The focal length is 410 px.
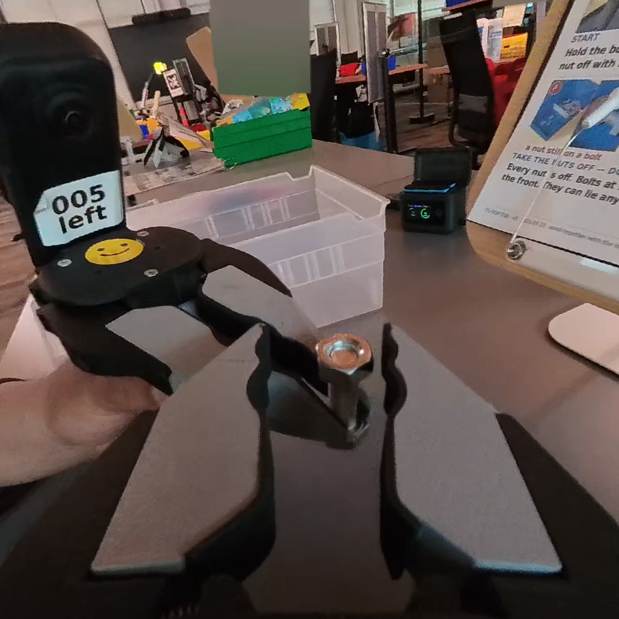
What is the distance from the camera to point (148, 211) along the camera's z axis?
0.494m

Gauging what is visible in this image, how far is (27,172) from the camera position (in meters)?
0.174

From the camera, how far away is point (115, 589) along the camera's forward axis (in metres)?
0.055

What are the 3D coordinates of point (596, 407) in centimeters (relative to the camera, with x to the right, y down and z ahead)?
(18.2, 6.4, 24.4)

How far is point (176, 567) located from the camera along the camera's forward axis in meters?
0.058

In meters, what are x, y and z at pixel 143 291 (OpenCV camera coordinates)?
(-0.071, -0.005, 0.184)

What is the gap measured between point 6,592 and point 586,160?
0.298 m

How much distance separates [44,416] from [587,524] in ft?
0.876

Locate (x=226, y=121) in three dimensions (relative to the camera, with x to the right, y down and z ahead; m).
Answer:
(-0.219, -0.491, 1.208)

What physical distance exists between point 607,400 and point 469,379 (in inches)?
3.34

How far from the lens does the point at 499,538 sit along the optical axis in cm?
6.1

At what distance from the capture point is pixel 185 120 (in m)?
4.692

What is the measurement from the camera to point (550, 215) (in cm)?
24.8

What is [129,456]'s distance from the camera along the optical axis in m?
0.080

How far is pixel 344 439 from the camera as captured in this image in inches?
5.30

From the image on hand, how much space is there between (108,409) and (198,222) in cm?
33.6
